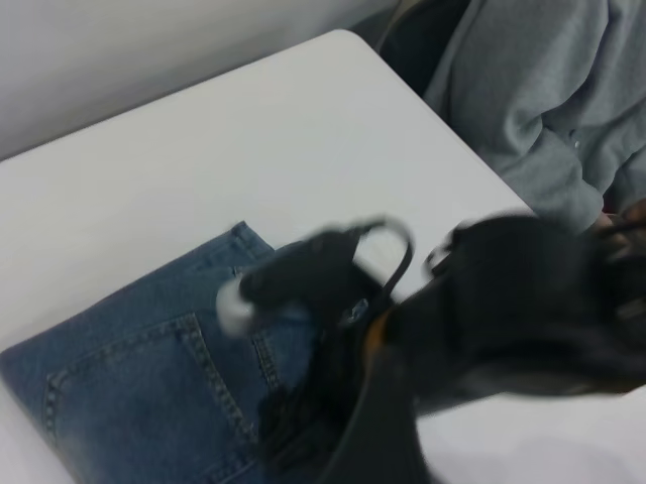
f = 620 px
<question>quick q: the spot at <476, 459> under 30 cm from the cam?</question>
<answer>no</answer>
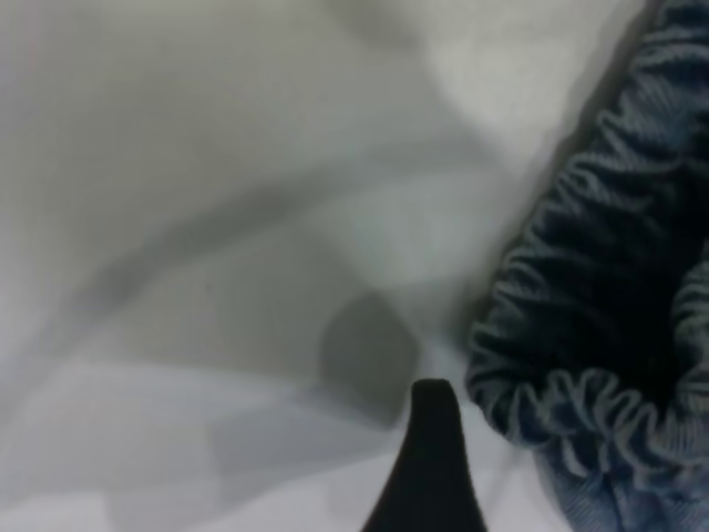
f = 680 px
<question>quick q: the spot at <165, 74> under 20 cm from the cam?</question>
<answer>yes</answer>
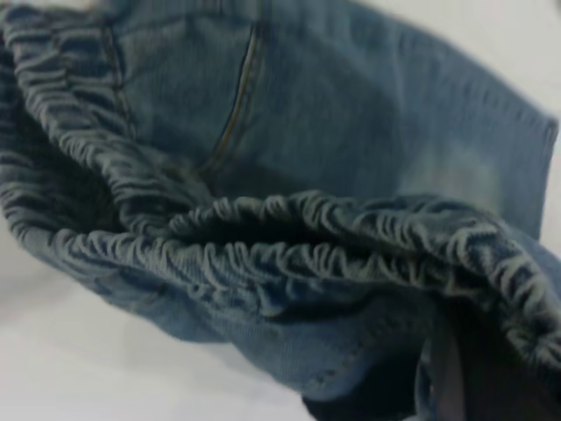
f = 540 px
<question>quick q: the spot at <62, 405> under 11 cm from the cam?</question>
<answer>no</answer>
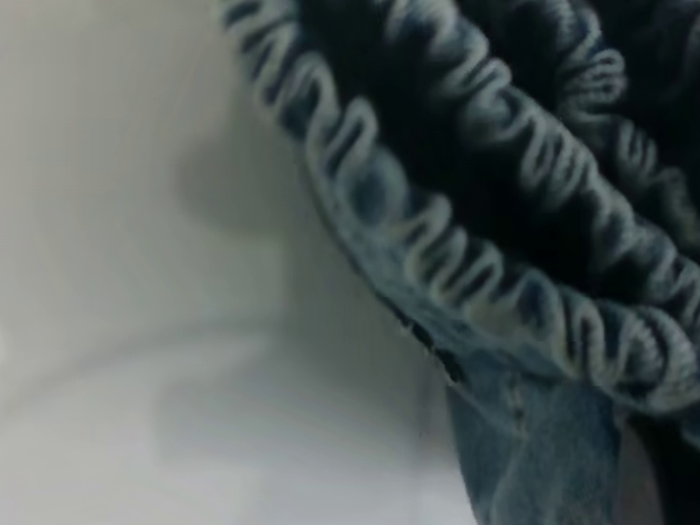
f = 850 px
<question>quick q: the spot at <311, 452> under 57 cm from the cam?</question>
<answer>yes</answer>
